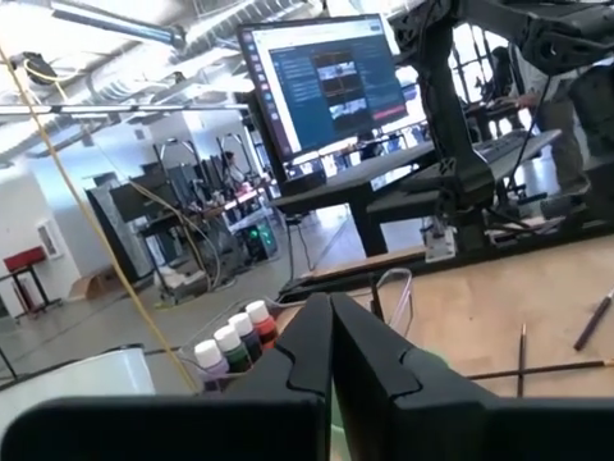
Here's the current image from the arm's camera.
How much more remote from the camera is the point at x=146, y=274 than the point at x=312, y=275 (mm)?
~3886 millimeters
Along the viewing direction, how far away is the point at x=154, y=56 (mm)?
~4752 millimeters
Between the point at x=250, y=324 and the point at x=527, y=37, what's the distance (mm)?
~458 millimeters
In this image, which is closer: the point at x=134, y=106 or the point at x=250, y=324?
the point at x=250, y=324
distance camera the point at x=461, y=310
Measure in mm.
~566 millimeters
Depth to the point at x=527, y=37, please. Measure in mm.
~461 millimeters
